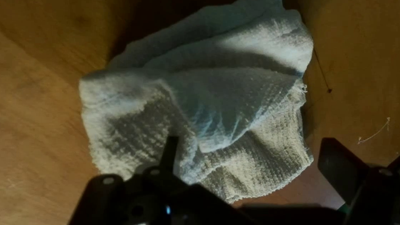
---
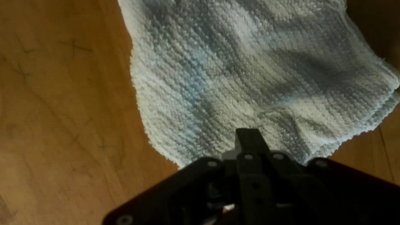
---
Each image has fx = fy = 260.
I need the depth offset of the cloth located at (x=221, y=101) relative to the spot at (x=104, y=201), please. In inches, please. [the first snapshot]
2.3 inches.
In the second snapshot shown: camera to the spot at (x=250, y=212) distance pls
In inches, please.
3.3 inches.
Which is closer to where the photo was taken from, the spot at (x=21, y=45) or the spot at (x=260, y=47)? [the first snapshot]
The spot at (x=21, y=45).
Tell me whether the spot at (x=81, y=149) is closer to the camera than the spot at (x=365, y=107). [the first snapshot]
Yep.
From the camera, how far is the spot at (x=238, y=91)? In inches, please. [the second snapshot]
7.9 inches.
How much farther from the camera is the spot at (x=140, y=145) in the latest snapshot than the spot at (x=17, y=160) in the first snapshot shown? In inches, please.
1.5 inches.
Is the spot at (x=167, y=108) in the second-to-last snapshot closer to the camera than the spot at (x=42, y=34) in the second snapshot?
Yep.
